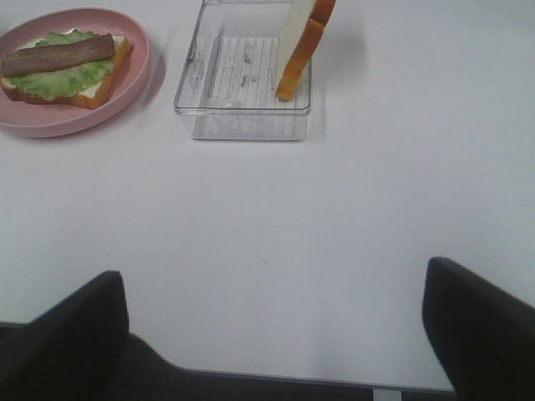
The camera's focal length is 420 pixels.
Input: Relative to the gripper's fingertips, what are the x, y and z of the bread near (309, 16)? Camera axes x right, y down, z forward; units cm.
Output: (3.7, -18.2, 25.4)
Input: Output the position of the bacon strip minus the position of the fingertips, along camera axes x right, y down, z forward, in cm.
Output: (-23.1, -16.9, 33.7)
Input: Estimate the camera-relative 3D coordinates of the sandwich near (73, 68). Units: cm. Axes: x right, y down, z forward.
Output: (-21.0, -12.6, 45.4)
